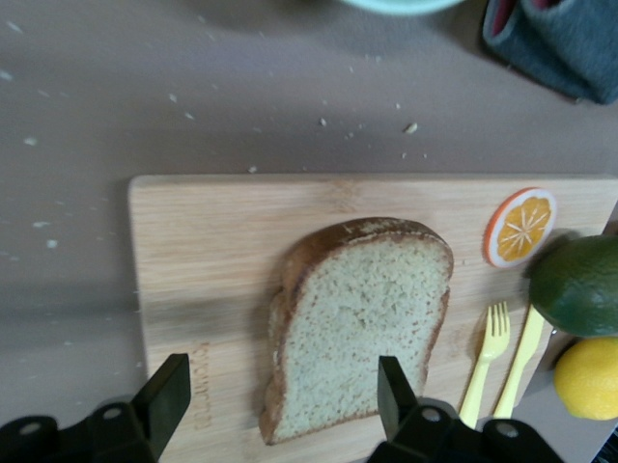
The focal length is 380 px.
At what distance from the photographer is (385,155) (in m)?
0.206

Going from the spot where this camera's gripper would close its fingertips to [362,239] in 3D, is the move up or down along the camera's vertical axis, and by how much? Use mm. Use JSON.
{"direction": "up", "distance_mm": 56}

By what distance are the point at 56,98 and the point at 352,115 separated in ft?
0.419

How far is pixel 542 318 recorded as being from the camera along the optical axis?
30.7 centimetres

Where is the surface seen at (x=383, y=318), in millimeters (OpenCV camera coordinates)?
(42, 50, 220)

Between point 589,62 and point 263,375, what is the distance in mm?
247

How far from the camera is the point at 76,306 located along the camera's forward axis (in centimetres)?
17.9

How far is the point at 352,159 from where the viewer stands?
200mm

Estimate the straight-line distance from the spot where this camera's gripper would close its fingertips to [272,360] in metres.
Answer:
0.052

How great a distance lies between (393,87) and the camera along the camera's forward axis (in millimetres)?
190

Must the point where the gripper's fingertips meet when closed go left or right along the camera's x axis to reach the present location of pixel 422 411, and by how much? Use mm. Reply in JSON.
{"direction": "right", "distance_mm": 43}

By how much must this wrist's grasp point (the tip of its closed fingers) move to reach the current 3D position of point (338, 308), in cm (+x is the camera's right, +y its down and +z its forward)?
(2.5, -1.9, 3.8)

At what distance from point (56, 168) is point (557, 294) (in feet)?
0.930

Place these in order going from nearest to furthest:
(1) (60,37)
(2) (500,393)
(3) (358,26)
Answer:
(1) (60,37)
(3) (358,26)
(2) (500,393)

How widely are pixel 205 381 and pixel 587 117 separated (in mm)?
297

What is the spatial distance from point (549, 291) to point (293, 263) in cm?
17.4

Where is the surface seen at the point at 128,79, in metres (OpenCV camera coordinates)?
(-0.073, -0.061, 0.148)

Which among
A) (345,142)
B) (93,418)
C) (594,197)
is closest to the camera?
(93,418)

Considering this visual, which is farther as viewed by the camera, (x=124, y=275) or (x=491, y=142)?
(x=491, y=142)

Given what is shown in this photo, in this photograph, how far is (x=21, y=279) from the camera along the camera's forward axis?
0.541ft

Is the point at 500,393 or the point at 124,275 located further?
the point at 500,393

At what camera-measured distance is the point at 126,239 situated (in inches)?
6.85

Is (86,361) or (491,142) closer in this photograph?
(86,361)

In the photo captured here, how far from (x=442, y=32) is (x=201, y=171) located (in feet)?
0.454

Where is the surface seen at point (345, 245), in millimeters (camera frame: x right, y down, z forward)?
(17, 6, 184)

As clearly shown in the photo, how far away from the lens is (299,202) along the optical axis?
183 mm

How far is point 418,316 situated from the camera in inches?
8.97
